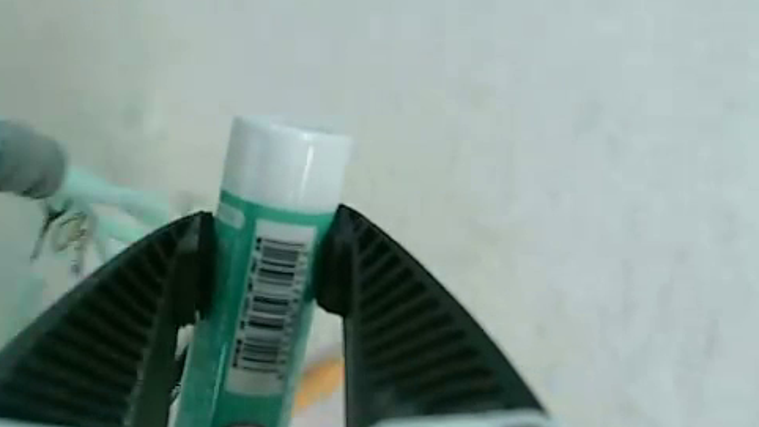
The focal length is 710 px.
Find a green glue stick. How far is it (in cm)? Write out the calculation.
Location: (266, 320)
Endpoints: (211, 302), (311, 323)
Apparent size = sqrt((311 - 211)^2 + (323 - 302)^2) = 102 px
Real size: about 1.9 cm
Distance from the camera = focal length * real size / apparent size = 710 * 1.9 / 102 = 13.2 cm
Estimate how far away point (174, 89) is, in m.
0.336
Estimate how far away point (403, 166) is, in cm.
32.0
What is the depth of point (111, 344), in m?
0.098
